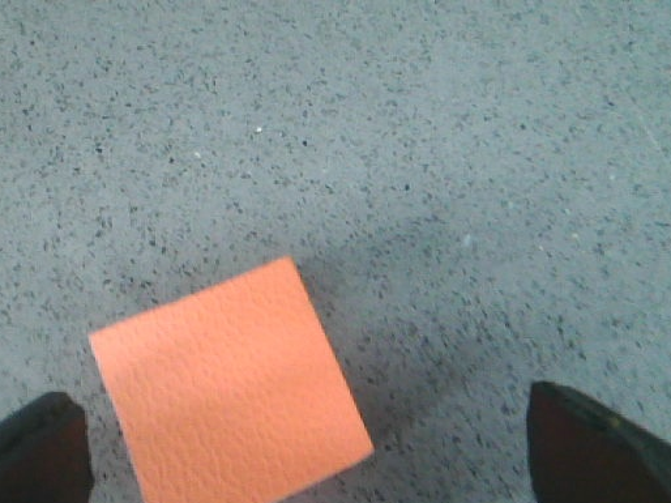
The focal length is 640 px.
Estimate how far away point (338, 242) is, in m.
0.252
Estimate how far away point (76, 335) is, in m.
0.235
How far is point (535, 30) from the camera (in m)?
0.289
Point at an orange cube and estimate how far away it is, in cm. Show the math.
Position in the image: (235, 408)
Edges: (128, 443), (335, 359)
Apparent span = √((335 − 128)² + (443 − 359)²) = 223 px
Actual span ≈ 5.8 cm
Distance from the camera = focal length × actual span / apparent span = 640 × 5.8 / 223 = 16.6 cm
